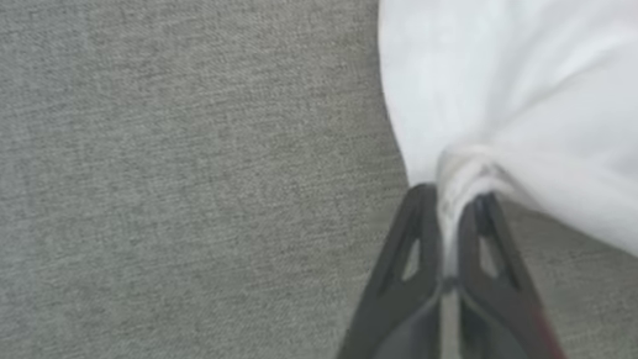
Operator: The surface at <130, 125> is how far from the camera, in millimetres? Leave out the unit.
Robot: 168
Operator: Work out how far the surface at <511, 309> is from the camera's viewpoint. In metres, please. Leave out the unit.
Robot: 0.074
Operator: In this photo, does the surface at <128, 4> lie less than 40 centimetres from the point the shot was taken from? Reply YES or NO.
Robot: YES.
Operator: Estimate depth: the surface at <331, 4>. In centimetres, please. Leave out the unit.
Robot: 17.0
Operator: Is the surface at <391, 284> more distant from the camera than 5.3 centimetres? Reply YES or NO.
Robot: YES.
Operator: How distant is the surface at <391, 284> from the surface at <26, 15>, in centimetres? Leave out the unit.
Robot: 13.5
